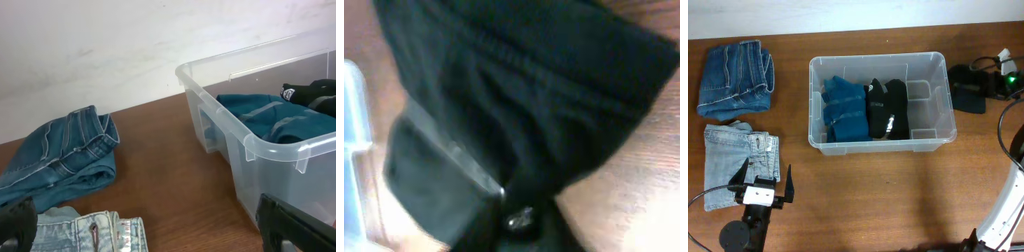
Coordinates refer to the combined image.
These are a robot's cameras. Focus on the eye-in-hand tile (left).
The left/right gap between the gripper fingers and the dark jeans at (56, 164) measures 14 centimetres to the left.
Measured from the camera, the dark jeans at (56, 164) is 36 centimetres away.
